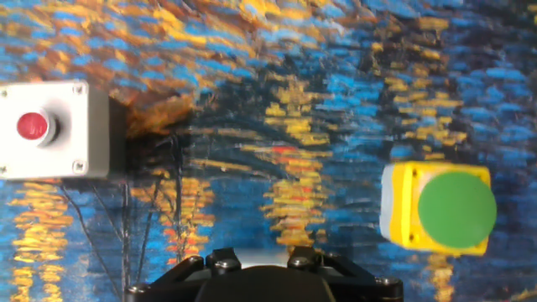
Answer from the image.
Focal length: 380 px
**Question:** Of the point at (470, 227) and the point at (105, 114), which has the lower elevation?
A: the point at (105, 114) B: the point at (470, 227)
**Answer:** A

